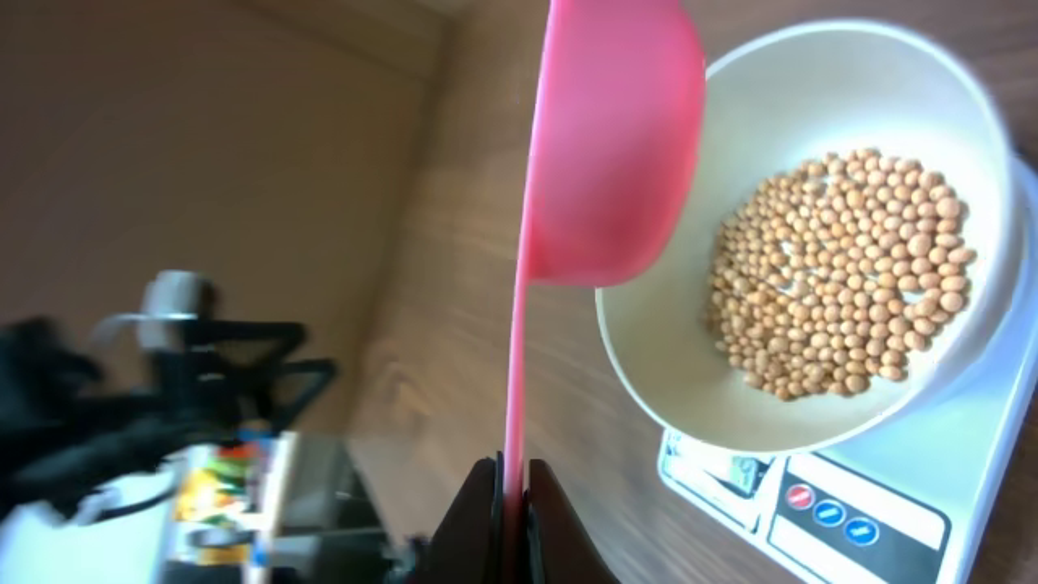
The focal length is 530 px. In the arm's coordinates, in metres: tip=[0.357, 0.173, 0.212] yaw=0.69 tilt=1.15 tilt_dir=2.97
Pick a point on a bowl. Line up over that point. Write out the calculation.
Bowl: at (973, 98)
Spot straight below the gripper: (947, 481)
Gap right in the picture ≈ 0.056 m
Gap up in the picture ≈ 0.103 m
Picture right, in the arm's axes = (cos(yaw), sin(yaw)) = (cos(0.69), sin(0.69)) = (0.771, 0.637)
Picture up, in the arm's axes = (-sin(yaw), cos(yaw)) = (-0.637, 0.771)
Move = gap right * picture right + gap up * picture up = 0.056 * (0.771, 0.637) + 0.103 * (-0.637, 0.771) = (-0.022, 0.115) m
Goal = tip + move = (0.357, 0.173) + (-0.022, 0.115) = (0.335, 0.288) m
Distance to move = sqrt((-0.022)^2 + 0.115^2) = 0.117 m
Lined up already (within 0.02 m)? 0.117 >= 0.02, so no
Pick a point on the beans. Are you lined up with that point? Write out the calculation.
Beans: at (836, 276)
Spot straight below the gripper: (947, 481)
Gap right in the picture ≈ -0.014 m
Gap up in the picture ≈ 0.083 m
Picture right, in the arm's axes = (cos(yaw), sin(yaw)) = (cos(0.69), sin(0.69)) = (0.771, 0.637)
Picture up, in the arm's axes = (-sin(yaw), cos(yaw)) = (-0.637, 0.771)
Move = gap right * picture right + gap up * picture up = -0.014 * (0.771, 0.637) + 0.083 * (-0.637, 0.771) = (-0.064, 0.055) m
Goal = tip + move = (0.357, 0.173) + (-0.064, 0.055) = (0.293, 0.228) m
Distance to move = sqrt((-0.064)^2 + 0.055^2) = 0.084 m
Lined up (within 0.02 m)? 0.084 >= 0.02, so no
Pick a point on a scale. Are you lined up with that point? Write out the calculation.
Scale: at (909, 489)
Spot straight below the gripper: (947, 481)
Gap right in the picture ≈ -0.014 m
Gap up in the picture ≈ -0.004 m
Picture right, in the arm's axes = (cos(yaw), sin(yaw)) = (cos(0.69), sin(0.69)) = (0.771, 0.637)
Picture up, in the arm's axes = (-sin(yaw), cos(yaw)) = (-0.637, 0.771)
Move = gap right * picture right + gap up * picture up = -0.014 * (0.771, 0.637) + (-0.004) * (-0.637, 0.771) = (-0.008, -0.012) m
Goal = tip + move = (0.357, 0.173) + (-0.008, -0.012) = (0.349, 0.161) m
Distance to move = sqrt((-0.008)^2 + (-0.012)^2) = 0.014 m
Lined up (within 0.02 m)? 0.014 < 0.02, so yes
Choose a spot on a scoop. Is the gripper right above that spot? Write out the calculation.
Scoop: at (609, 148)
Spot straight below the gripper: (947, 481)
Gap right in the picture ≈ 0.017 m, after correcting for the viewing angle (in raw pixels, the point is left of the landing spot)
Gap up in the picture ≈ 0.065 m
Picture right, in the arm's axes = (cos(yaw), sin(yaw)) = (cos(0.69), sin(0.69)) = (0.771, 0.637)
Picture up, in the arm's axes = (-sin(yaw), cos(yaw)) = (-0.637, 0.771)
Move = gap right * picture right + gap up * picture up = 0.017 * (0.771, 0.637) + 0.065 * (-0.637, 0.771) = (-0.028, 0.061) m
Goal = tip + move = (0.357, 0.173) + (-0.028, 0.061) = (0.329, 0.234) m
Distance to move = sqrt((-0.028)^2 + 0.061^2) = 0.067 m
Lined up (within 0.02 m)? 0.067 >= 0.02, so no
